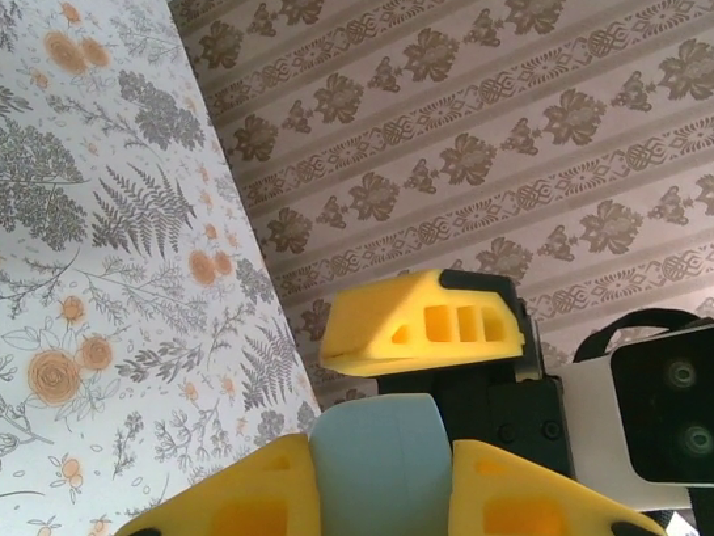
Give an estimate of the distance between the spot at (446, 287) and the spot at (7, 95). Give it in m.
0.430 m
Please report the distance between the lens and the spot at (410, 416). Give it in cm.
8.4 cm
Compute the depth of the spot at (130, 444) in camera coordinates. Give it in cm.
40.7 cm
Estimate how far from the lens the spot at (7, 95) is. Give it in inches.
16.3 in
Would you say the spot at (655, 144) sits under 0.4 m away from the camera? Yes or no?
no
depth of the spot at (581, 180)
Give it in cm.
61.9 cm
